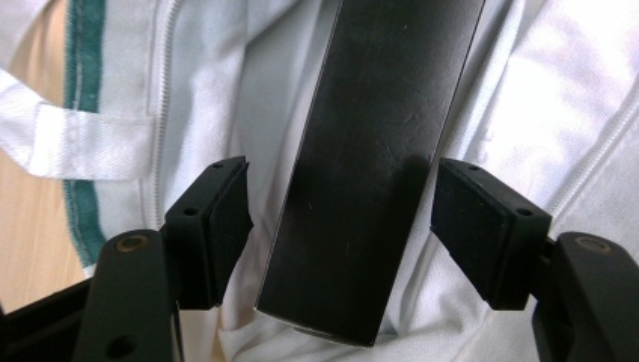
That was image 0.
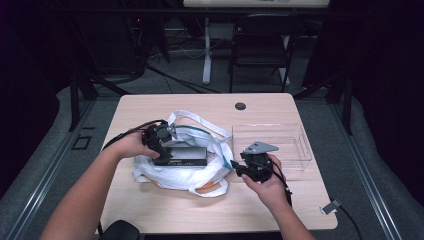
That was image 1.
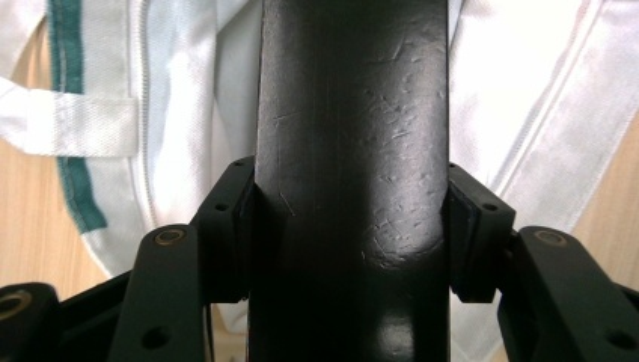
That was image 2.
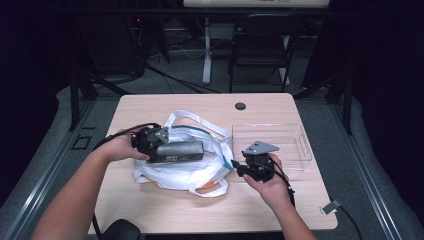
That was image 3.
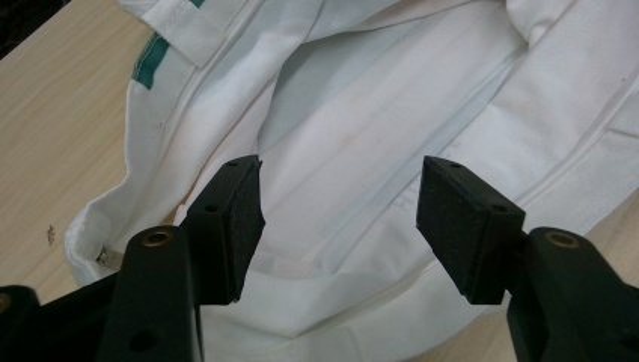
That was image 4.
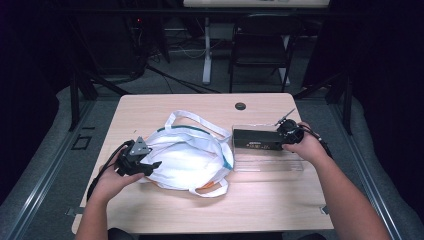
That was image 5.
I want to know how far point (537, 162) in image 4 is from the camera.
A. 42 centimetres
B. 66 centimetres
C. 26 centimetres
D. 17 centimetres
D.
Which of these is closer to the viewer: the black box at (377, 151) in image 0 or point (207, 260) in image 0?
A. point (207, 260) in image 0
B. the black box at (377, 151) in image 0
A.
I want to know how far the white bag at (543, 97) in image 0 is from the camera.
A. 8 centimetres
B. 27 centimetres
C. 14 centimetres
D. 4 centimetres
C.
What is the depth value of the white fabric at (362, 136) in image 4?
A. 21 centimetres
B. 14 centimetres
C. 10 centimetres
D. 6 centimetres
A.
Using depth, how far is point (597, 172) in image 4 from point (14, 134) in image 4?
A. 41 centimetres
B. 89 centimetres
A.
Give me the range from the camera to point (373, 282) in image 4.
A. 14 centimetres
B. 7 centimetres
A.
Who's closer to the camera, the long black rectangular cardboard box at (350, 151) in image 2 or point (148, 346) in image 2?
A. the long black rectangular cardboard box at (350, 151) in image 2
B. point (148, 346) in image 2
B.
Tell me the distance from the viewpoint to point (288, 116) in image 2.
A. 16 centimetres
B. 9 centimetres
B.
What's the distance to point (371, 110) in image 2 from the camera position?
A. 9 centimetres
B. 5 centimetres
A.
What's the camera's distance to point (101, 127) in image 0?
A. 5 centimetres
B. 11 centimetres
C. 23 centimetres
B.
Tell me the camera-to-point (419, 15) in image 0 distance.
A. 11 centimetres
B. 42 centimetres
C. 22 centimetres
A.
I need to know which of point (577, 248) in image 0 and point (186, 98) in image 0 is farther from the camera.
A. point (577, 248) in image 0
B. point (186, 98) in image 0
B.
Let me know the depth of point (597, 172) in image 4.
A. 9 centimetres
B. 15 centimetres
B.
